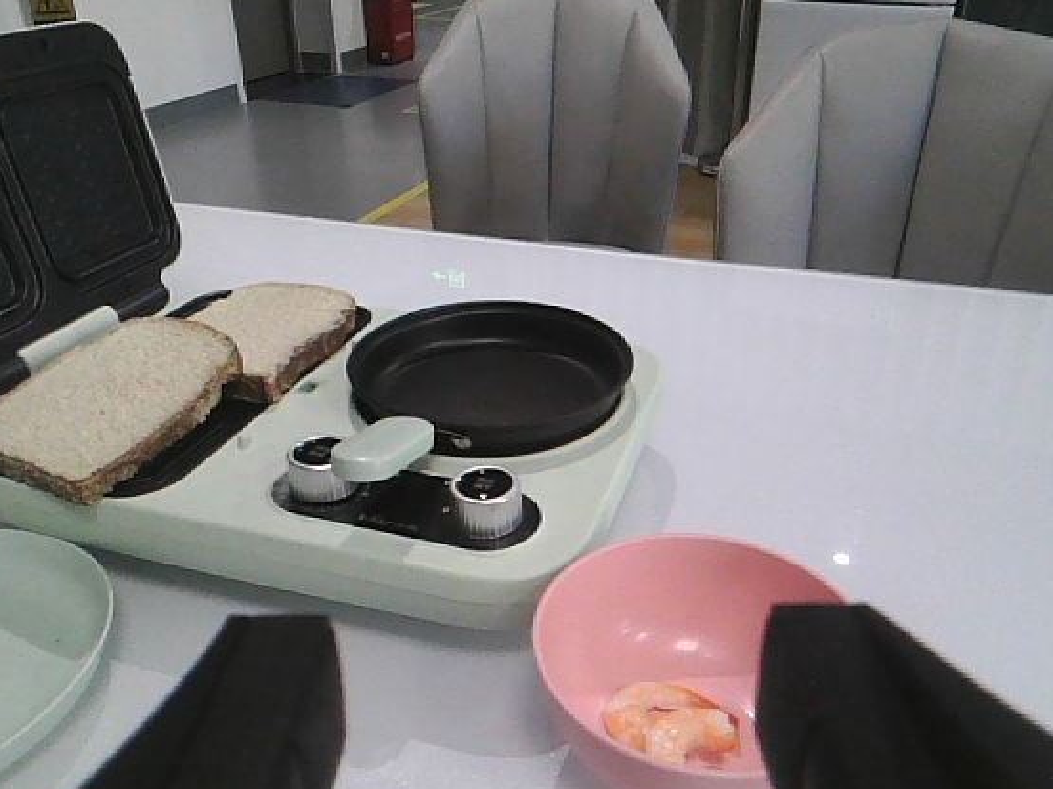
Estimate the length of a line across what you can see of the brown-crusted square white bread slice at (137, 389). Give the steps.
Actual size ≈ 13.3 cm
Edge pixels: (5, 475), (223, 334)
Size in the image = √((223 - 5)² + (475 - 334)²) = 260 px
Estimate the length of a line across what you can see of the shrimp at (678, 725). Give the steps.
Actual size ≈ 5.7 cm
Edge pixels: (608, 702), (739, 745)
Size in the image = √((739 - 608)² + (745 - 702)²) = 138 px
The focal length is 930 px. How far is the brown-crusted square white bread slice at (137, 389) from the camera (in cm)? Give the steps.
Distance from the camera = focal length × actual size / size in the image = 930 × 13.3 / 260 = 47.6 cm
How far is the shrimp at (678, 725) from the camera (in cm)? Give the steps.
Distance from the camera = focal length × actual size / size in the image = 930 × 5.7 / 138 = 38.4 cm
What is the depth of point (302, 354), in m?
0.556
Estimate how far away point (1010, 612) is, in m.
0.464
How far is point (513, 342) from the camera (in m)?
0.597
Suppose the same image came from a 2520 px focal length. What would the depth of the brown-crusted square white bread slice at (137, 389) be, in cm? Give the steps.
Distance from the camera = focal length × actual size / size in the image = 2520 × 13.3 / 260 = 128.9 cm
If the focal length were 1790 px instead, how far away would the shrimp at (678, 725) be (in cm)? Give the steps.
Distance from the camera = focal length × actual size / size in the image = 1790 × 5.7 / 138 = 73.9 cm
